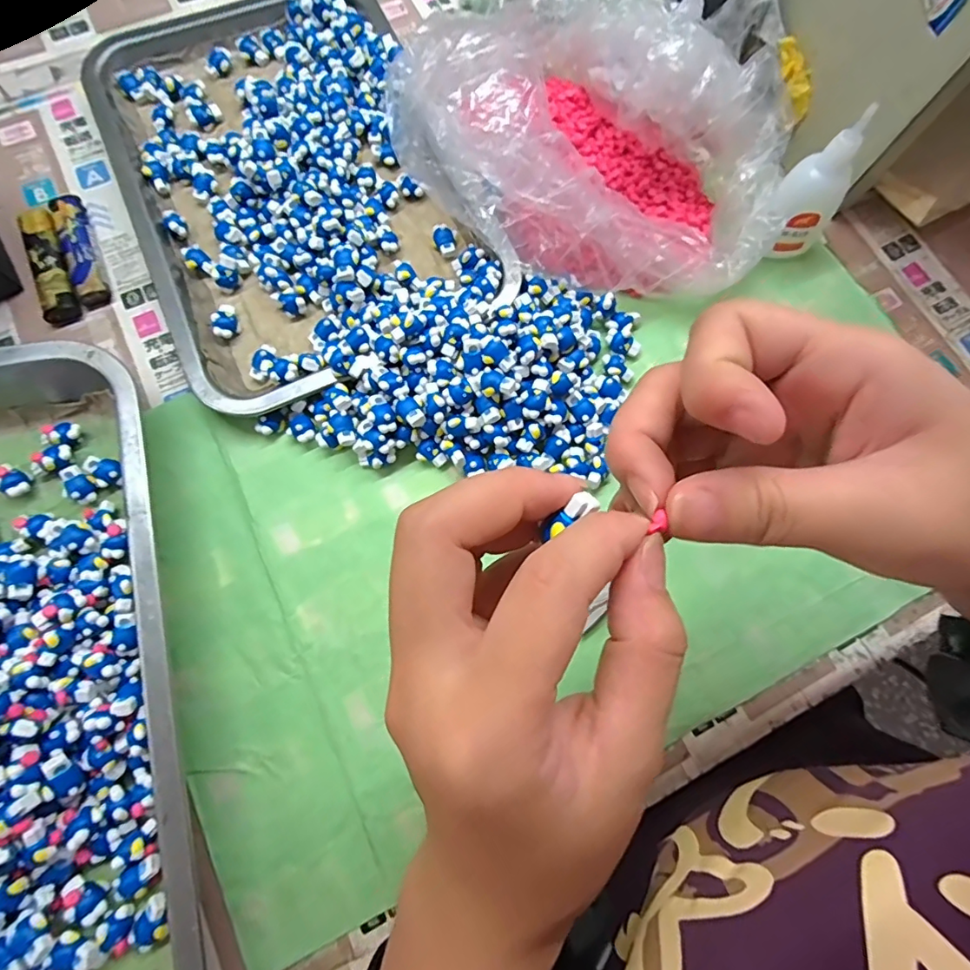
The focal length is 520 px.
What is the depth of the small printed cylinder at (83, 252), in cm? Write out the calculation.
Edge pixels: (62, 195), (97, 308)
True size ~ 7.8 cm
Size in the image = sqrt((97 - 62)**2 + (308 - 195)**2) = 118 px
Distance = focal length * true size / size in the image = 520 * 7.8 / 118 = 34.4 cm
